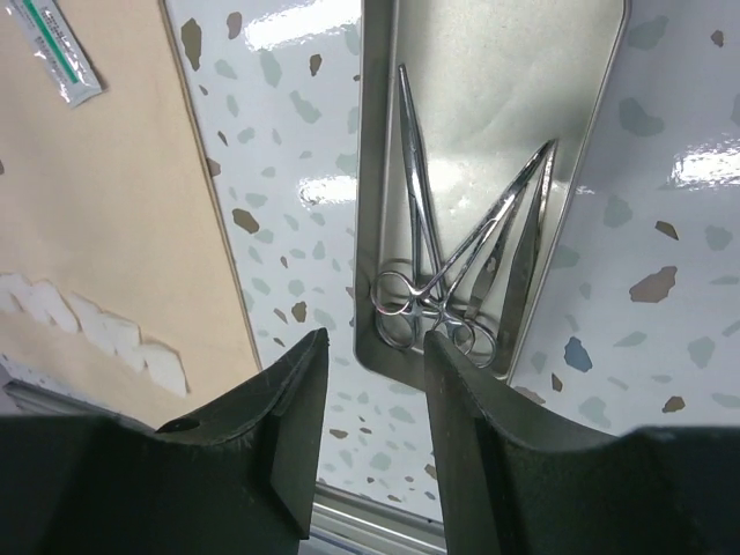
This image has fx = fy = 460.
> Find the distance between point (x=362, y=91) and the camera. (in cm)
19.5 centimetres.
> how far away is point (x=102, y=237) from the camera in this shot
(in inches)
14.8 inches.
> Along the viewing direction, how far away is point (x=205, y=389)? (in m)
0.432 metres.
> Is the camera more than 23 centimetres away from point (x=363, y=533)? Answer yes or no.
Yes.
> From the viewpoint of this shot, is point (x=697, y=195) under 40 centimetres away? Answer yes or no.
Yes.
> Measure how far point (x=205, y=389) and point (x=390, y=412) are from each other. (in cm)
20.4 centimetres.
